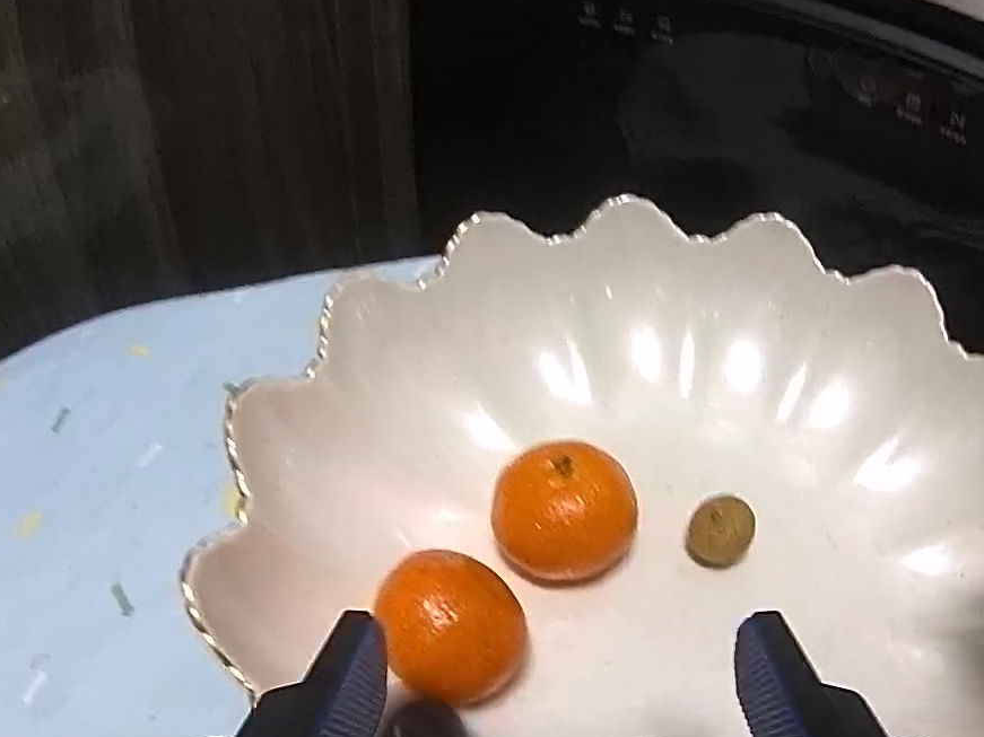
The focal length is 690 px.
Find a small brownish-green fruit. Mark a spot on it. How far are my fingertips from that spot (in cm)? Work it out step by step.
Where the fingertips would meet: pixel (552, 628), depth ~ 13.1 cm
Small brownish-green fruit: pixel (721, 531), depth ~ 22.0 cm
Ahead = object depth - fingertip depth = 22.0 - 13.1 = 8.9 cm
Right of the fingertips ~ 5.5 cm
Down from the fingertips ~ -0.8 cm
Total distance = sqrt(ahead**2 + right**2 + down**2) = sqrt(8.9**2 + 5.5**2 + (-0.8)**2) = 10.5 cm
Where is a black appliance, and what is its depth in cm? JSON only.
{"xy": [794, 130], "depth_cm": 36.8}
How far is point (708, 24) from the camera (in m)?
0.353
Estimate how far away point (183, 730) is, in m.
0.185
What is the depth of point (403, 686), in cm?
18.5
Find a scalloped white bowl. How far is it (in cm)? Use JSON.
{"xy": [794, 356], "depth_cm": 26.9}
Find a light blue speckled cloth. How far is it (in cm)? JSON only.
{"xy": [3, 581], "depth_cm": 21.0}
